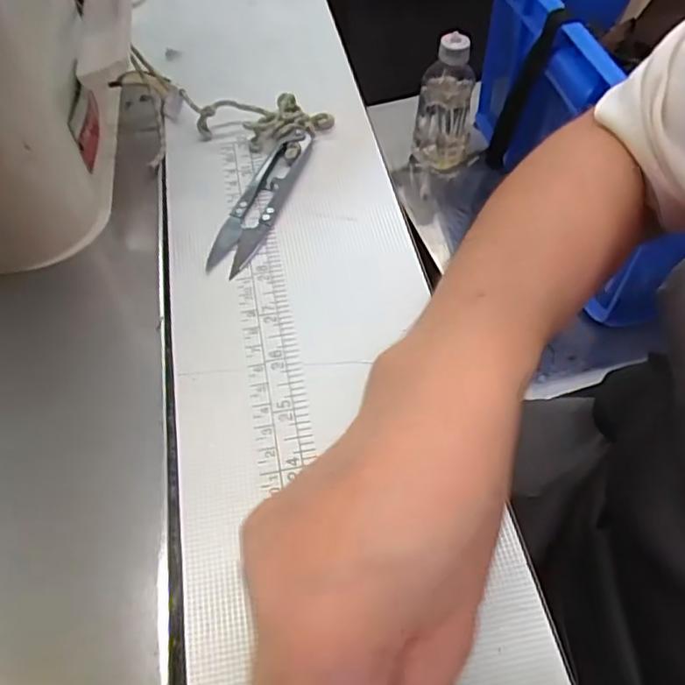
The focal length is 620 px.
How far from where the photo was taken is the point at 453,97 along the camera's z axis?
67.5 centimetres

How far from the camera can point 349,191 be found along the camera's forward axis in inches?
12.89

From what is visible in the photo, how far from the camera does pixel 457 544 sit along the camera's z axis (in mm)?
155

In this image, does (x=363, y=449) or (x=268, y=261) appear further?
(x=268, y=261)

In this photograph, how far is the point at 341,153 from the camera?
34.6 cm

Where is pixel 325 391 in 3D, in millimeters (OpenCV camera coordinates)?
(-7, 21, 258)

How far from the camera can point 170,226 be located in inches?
12.42

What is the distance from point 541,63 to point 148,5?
35.5 cm

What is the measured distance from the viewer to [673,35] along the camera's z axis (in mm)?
260

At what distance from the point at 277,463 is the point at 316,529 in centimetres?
8.0

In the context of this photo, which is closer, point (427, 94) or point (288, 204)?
point (288, 204)

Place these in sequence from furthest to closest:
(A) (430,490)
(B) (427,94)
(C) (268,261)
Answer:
(B) (427,94)
(C) (268,261)
(A) (430,490)

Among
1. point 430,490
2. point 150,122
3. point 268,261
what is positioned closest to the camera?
point 430,490

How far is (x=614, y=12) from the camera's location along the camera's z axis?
2.209 feet

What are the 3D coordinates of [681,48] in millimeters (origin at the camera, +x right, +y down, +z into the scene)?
(139, -121, 253)

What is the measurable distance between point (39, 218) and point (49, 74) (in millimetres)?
64

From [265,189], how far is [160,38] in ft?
0.590

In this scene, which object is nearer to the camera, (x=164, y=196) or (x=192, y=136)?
(x=164, y=196)

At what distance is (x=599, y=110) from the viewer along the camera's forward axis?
27.6 cm

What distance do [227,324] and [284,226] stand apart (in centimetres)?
6.3

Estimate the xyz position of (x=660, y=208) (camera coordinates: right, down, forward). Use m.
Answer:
(0.139, -0.058, 0.270)

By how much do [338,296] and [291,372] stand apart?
48 mm

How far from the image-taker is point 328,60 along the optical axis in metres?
0.395
